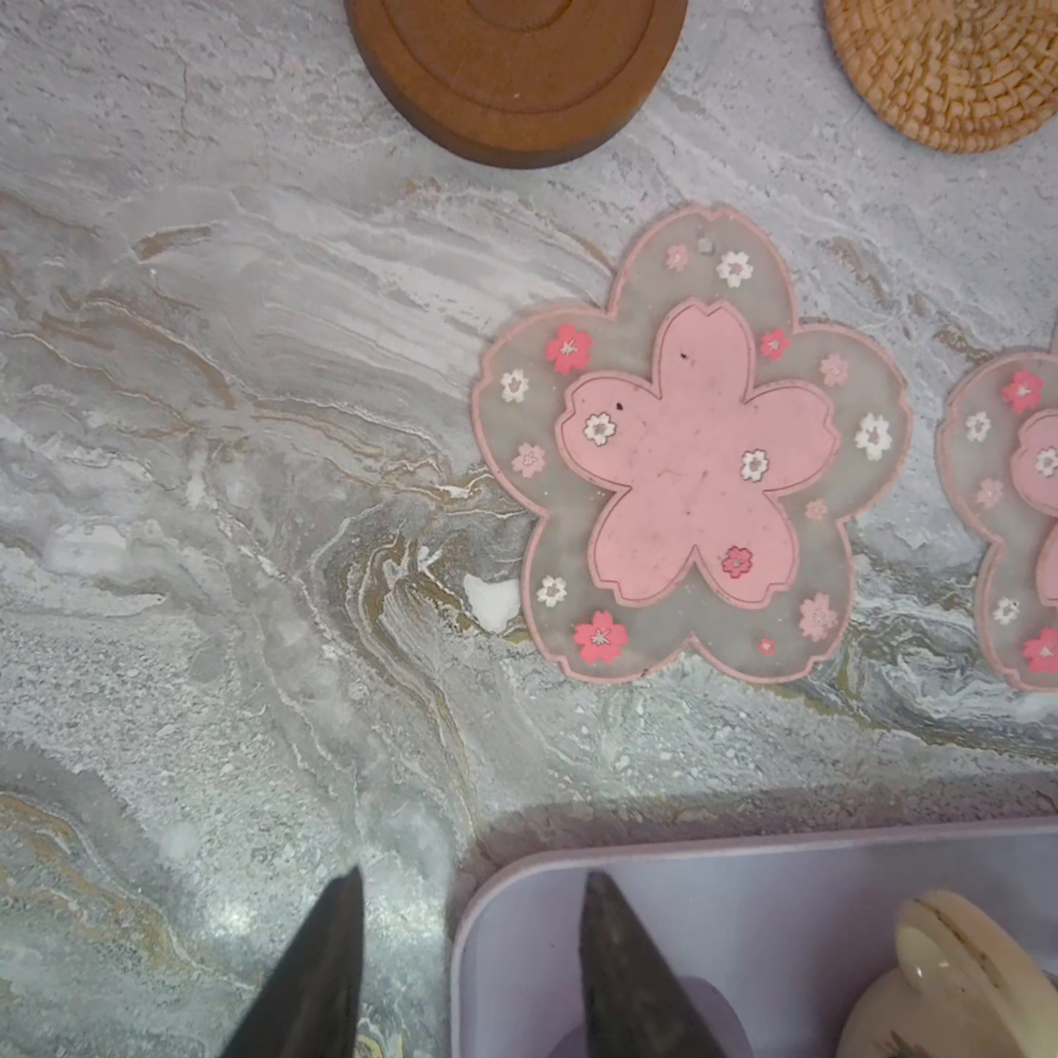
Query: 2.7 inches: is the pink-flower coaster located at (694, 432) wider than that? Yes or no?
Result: yes
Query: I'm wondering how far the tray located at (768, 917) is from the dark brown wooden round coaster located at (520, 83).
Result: 11.0 inches
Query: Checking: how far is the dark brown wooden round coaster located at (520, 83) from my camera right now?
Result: 7.7 inches
